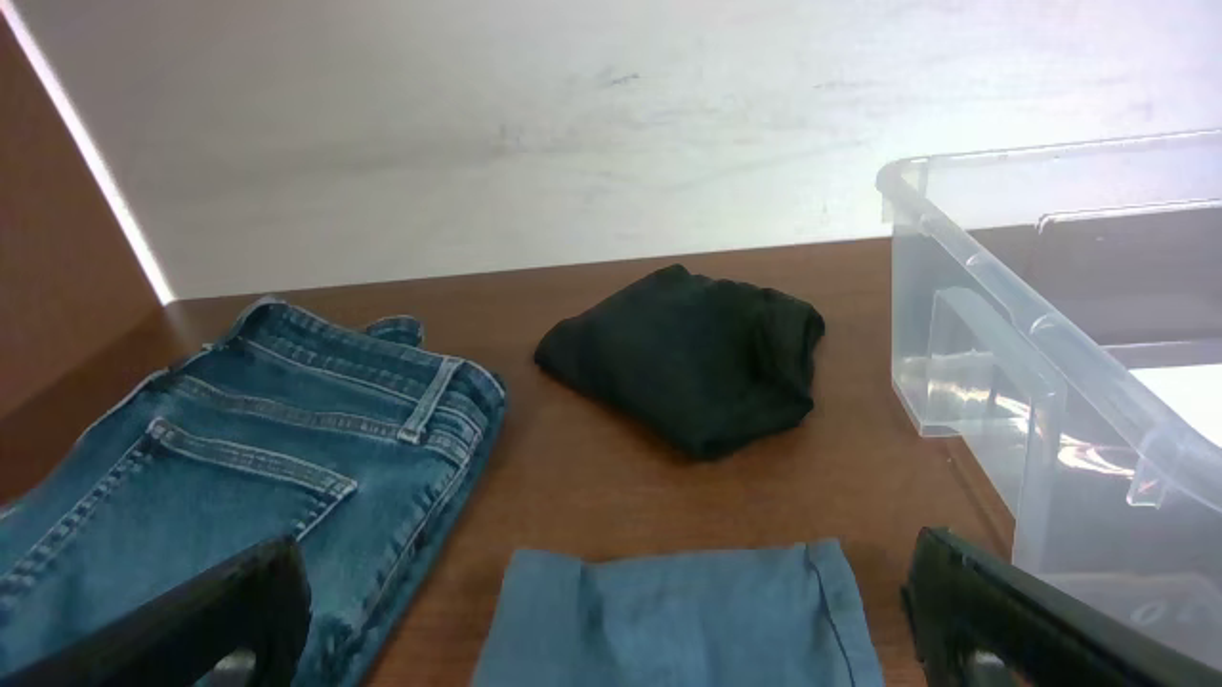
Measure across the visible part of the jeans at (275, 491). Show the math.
Physical span ≈ 22.9 cm
Edge pixels: (42, 483), (464, 498)
Apparent span = sqrt((464 - 42)^2 + (498 - 483)^2) = 422 px
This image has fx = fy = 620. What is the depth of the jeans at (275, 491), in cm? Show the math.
Depth = focal length * physical span / apparent span = 620 * 22.9 / 422 = 33.6 cm
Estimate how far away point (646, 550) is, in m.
0.309
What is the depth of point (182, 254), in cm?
66.1
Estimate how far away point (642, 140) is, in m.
0.572
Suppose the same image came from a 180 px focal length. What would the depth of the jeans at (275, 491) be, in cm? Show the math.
Depth = focal length * physical span / apparent span = 180 * 22.9 / 422 = 9.8 cm
